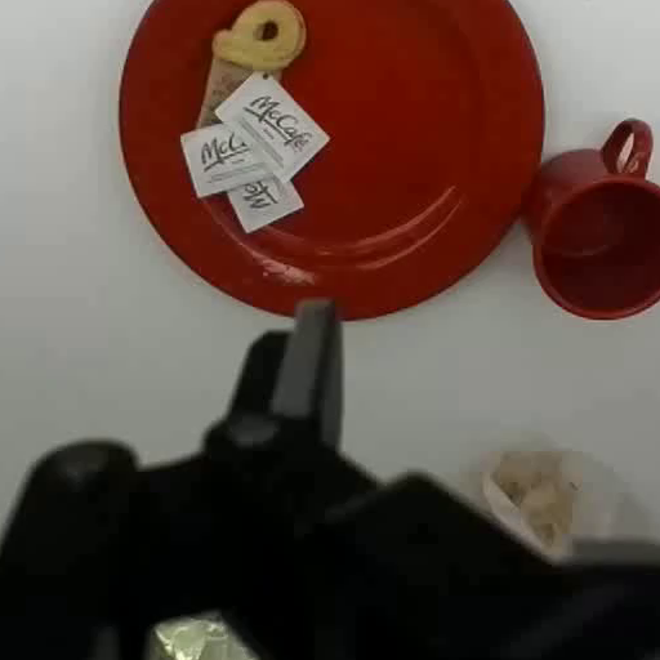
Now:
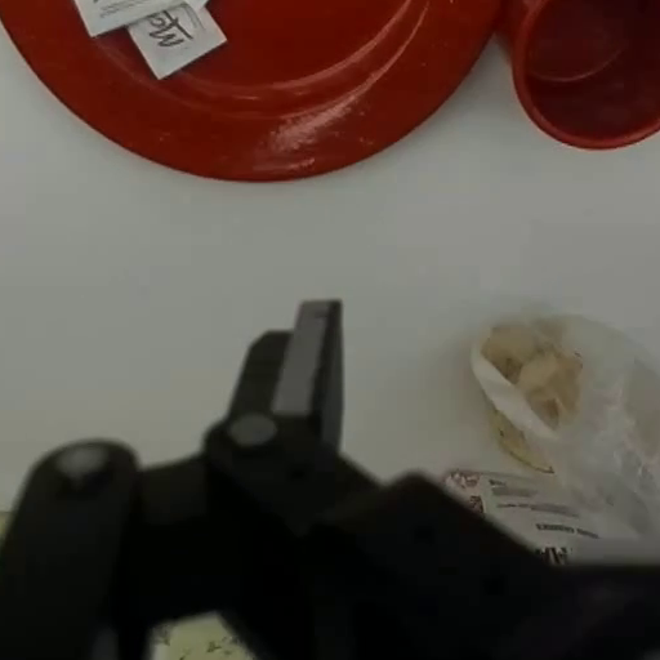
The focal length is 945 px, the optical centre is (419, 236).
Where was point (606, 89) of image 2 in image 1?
[607, 267]
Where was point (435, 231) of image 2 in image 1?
[459, 370]
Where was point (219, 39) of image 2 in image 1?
[298, 205]
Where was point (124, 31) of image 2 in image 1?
[224, 195]
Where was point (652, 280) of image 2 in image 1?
[641, 424]
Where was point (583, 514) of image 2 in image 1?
hidden
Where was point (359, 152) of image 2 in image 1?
[402, 303]
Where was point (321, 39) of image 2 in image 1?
[379, 210]
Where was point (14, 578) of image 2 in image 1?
on the gripper
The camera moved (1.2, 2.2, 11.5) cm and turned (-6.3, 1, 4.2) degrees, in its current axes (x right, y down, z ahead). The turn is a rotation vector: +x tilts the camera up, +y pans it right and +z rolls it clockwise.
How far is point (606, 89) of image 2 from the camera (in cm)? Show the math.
Same point in image 1: (607, 267)
Lens distortion: small
With the camera's turn undone = (607, 267) rotated by (6.3, -1, -4.2) degrees = (588, 150)
Shift in y = 150 - 89 = 61 px
Pixels from centre = 150 - 236 = -86 px
Depth = (focal length · move down - pixels from centre · move ahead) / shift = (945 · 2.2 - (-86) · 11.5) / 61 = (2079 - (-989)) / 61 = 3068 / 61 = 50.3 cm
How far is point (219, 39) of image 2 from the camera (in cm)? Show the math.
Same point in image 1: (298, 205)
Lens distortion: small
With the camera's turn undone = (298, 205) rotated by (6.3, -1, -4.2) degrees = (274, 110)
Shift in y = 110 - 39 = 71 px
Pixels from centre = 110 - 236 = -126 px
Depth = (focal length · move down - pixels from centre · move ahead) / shift = (945 · 2.2 - (-126) · 11.5) / 71 = (2079 - (-1449)) / 71 = 3528 / 71 = 49.7 cm
